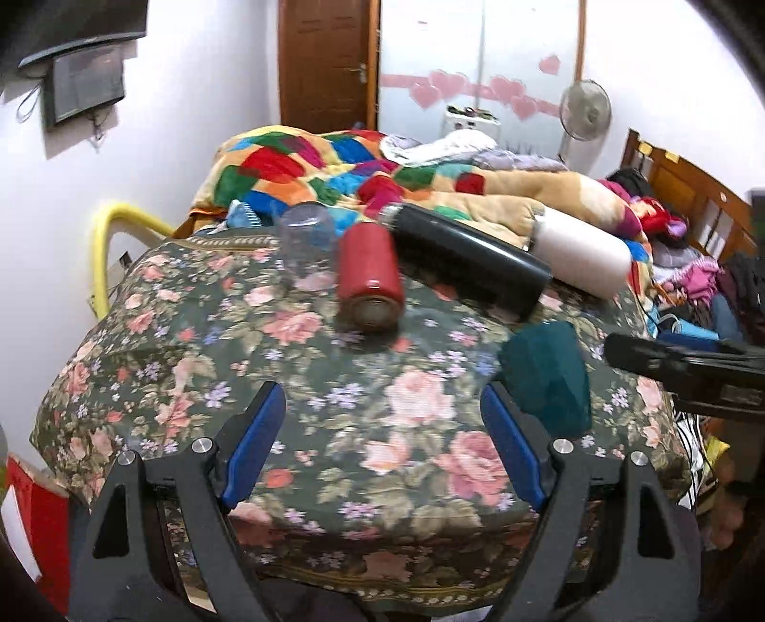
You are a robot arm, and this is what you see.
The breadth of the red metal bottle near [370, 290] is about 5.7 cm.
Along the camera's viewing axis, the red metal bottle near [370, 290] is 24.6 cm out.
